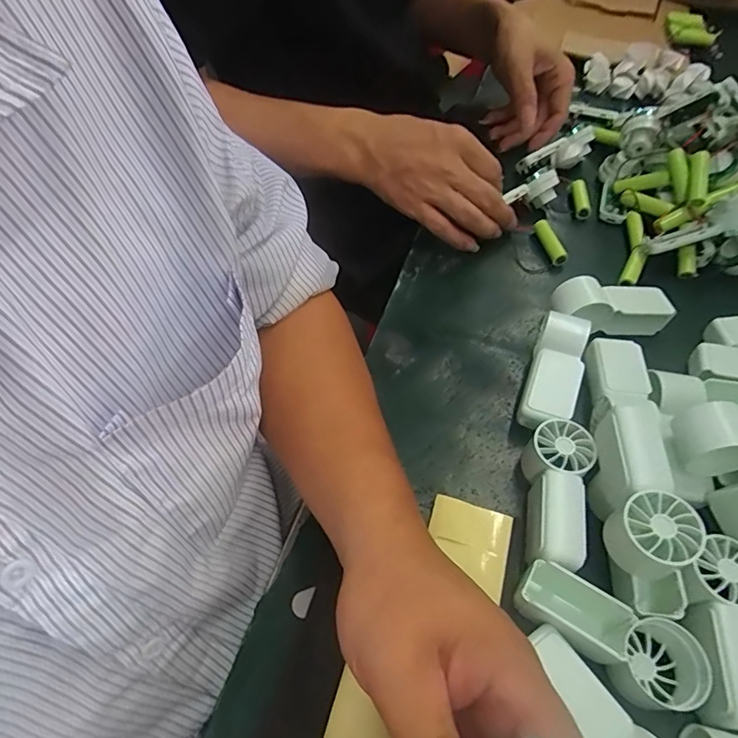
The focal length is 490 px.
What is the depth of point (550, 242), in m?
0.472
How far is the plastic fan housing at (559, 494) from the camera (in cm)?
30.8
